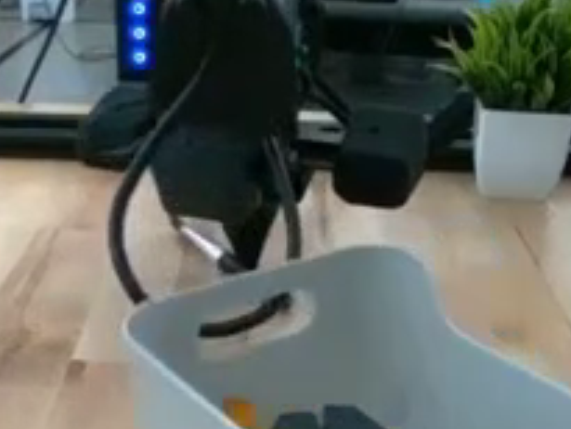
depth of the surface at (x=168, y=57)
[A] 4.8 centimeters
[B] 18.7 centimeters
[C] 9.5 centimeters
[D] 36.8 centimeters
D
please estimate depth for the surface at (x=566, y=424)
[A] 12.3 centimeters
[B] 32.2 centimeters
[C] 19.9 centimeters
B
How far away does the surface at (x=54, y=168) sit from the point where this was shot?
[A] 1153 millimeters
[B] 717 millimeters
B
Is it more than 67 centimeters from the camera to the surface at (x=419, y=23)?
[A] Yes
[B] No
A
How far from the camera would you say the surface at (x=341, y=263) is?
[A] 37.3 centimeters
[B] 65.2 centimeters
A
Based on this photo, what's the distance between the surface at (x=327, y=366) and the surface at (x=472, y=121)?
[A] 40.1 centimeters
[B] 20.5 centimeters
A
